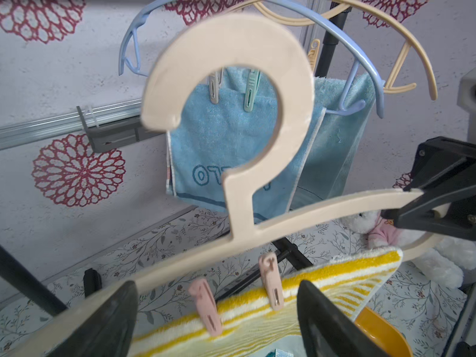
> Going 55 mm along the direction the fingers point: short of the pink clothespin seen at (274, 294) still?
nope
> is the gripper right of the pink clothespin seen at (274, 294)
nope
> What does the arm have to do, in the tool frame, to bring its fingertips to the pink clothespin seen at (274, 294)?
45 mm to the right, then 67 mm down, then 43 mm forward
